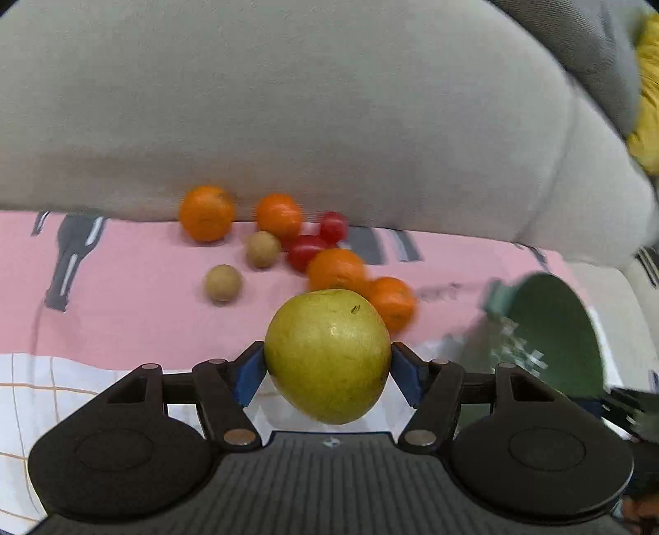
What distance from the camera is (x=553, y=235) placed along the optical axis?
411 millimetres

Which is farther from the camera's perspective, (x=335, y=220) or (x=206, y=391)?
(x=335, y=220)

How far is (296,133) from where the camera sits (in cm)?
21.7

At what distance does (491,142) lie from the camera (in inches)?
10.51

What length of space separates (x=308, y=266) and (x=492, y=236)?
264 mm

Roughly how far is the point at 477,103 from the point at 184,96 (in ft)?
0.832

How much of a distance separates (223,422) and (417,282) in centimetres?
23.4

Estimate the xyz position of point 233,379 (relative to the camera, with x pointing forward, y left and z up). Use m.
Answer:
(0.101, 0.035, -0.037)

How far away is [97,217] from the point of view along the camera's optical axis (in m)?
0.208

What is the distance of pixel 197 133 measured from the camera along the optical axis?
0.194m

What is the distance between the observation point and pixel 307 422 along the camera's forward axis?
182 mm

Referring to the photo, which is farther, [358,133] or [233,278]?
[358,133]

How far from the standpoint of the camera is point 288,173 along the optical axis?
0.237 m

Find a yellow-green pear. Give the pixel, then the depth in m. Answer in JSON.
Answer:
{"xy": [327, 353], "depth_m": 0.118}

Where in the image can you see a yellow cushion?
[647,103]

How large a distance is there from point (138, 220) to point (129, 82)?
11.9 centimetres

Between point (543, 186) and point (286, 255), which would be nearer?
point (286, 255)

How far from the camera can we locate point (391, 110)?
223mm

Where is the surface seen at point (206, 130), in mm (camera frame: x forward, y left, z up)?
(195, 92, 106)
